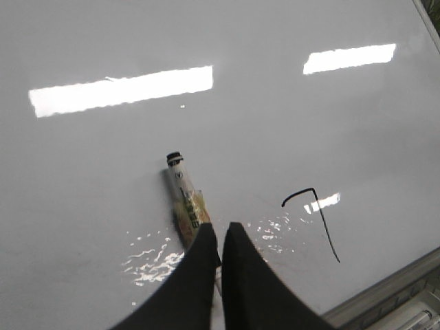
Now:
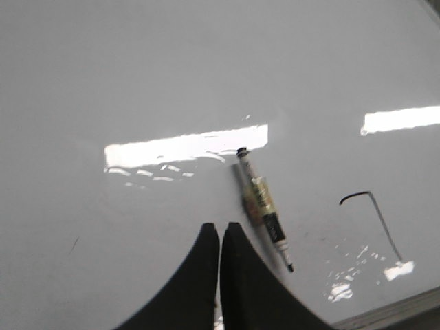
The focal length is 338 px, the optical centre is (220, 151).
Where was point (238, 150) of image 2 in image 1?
[168, 157]
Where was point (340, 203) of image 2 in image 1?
[282, 205]
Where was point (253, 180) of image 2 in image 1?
[186, 195]
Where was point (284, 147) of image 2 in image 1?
[224, 143]
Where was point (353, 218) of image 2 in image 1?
[295, 223]
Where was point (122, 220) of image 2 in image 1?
[17, 258]
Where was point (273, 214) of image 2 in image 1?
hidden
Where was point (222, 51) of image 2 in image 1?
[150, 15]
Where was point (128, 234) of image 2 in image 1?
[25, 275]
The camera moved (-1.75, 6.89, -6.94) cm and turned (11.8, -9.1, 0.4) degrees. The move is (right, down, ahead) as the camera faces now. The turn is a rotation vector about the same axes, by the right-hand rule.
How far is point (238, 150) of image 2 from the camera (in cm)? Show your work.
Same point in image 1: (168, 157)
Lens distortion: small
Corrected for the turn = (168, 157) rotated by (-11.8, 9.1, -0.4) degrees = (222, 228)
Parallax in y = 228 − 150 = 78 px
Pixels from centre = 228 − 151 = 77 px
Depth = (focal length × move down − pixels from centre × move ahead) / parallax = (338 × 6.89 − 77 × (-6.94)) / 78 = (2328.82 − (-534.38)) / 78 = 2863.2 / 78 = 36.7 cm
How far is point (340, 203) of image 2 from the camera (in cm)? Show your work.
Same point in image 1: (282, 205)
Lens distortion: small
Corrected for the turn = (282, 205) rotated by (-11.8, 9.1, -0.4) degrees = (346, 284)
Parallax in y = 284 − 203 = 81 px
Pixels from centre = 284 − 151 = 133 px
Depth = (focal length × move down − pixels from centre × move ahead) / parallax = (338 × 6.89 − 133 × (-6.94)) / 81 = (2328.82 − (-923.02)) / 81 = 3251.84 / 81 = 40.1 cm
